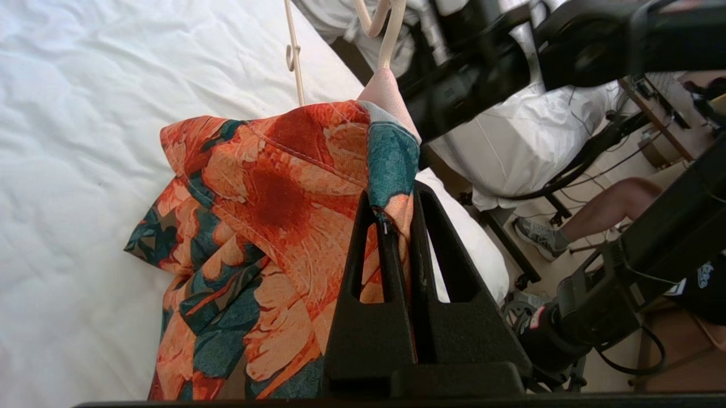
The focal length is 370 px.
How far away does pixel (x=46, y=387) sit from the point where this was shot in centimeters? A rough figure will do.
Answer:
33
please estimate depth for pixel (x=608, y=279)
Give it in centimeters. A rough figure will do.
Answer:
44
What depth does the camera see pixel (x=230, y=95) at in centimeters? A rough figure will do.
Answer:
56
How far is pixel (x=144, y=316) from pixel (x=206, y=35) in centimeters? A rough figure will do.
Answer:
43
